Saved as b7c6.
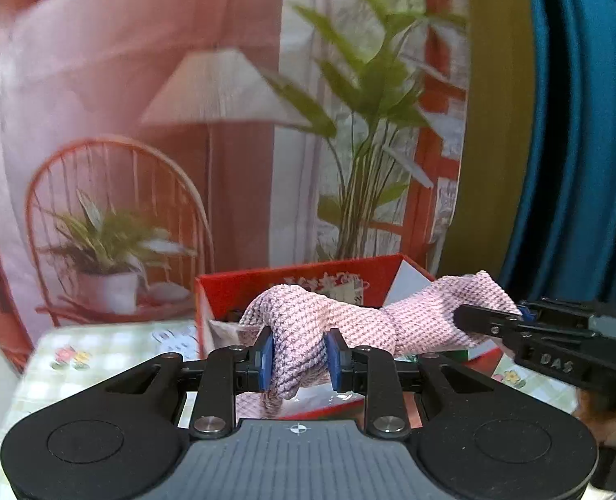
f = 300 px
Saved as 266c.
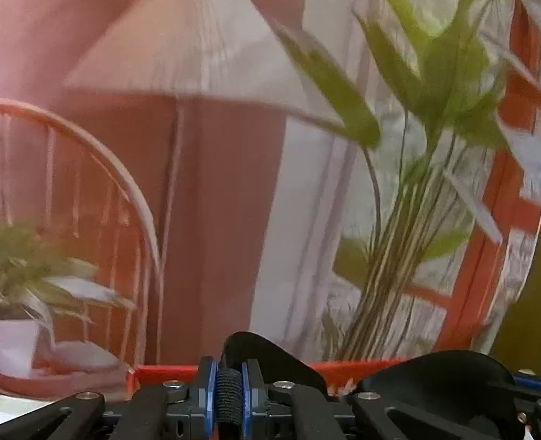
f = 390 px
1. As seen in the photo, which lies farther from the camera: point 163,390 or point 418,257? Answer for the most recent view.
Point 418,257.
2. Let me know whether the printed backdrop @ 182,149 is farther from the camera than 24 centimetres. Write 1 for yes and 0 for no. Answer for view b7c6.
1
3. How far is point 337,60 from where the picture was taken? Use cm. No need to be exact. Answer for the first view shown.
I'd estimate 43 centimetres.
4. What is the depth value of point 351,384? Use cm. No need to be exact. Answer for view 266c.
Roughly 29 centimetres.
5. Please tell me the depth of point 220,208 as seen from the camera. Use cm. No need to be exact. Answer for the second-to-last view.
49 centimetres from the camera.
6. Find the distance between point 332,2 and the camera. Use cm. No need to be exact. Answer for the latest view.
The camera is 35 centimetres from point 332,2.
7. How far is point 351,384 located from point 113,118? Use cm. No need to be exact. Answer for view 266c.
Looks like 31 centimetres.
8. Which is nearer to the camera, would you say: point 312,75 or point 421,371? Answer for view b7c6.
Point 421,371 is nearer the lens.
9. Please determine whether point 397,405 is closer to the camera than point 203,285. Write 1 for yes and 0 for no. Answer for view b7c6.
1
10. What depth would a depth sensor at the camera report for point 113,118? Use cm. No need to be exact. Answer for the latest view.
Approximately 34 centimetres.
